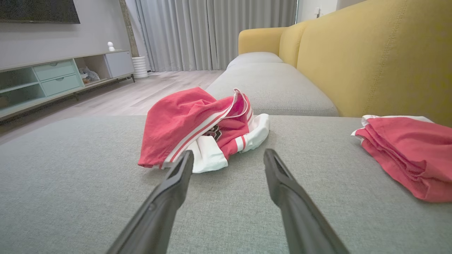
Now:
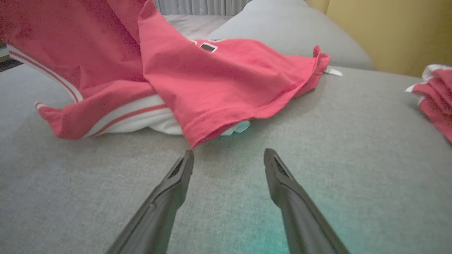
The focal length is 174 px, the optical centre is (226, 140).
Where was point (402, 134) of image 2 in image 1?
[348, 168]
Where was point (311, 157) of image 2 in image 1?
hidden
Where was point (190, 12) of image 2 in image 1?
[181, 69]
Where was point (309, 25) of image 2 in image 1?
[282, 81]
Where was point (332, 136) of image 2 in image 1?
[297, 174]
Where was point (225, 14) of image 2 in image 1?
[212, 69]
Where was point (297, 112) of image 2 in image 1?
hidden
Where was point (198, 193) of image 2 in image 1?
[207, 224]
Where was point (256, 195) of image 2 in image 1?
[247, 221]
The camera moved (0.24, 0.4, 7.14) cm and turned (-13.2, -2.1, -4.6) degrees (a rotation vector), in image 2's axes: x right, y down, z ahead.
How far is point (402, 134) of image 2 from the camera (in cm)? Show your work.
In image 1: (348, 168)
Lens distortion: too large to triangulate
Depth ≈ 17.0 cm
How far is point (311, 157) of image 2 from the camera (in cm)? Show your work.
In image 1: hidden, so can't triangulate
Depth ≈ 14.9 cm
